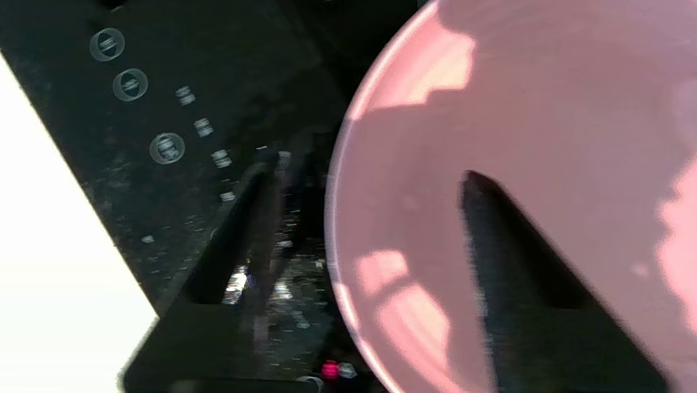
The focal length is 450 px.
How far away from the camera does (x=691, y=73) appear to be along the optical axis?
0.548 feet

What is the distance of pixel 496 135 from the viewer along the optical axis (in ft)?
0.577

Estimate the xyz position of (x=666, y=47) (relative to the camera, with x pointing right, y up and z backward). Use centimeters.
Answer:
(11.3, 5.3, -16.3)

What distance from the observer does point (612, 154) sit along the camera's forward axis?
0.577 feet

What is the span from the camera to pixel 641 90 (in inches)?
6.80

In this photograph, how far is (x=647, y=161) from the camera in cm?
17.7

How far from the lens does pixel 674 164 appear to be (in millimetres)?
176

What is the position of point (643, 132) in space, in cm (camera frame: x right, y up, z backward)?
(11.4, 2.5, -17.6)

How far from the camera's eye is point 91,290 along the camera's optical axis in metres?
0.202

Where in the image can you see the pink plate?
(579,166)

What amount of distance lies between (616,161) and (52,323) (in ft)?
0.840

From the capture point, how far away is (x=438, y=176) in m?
0.173
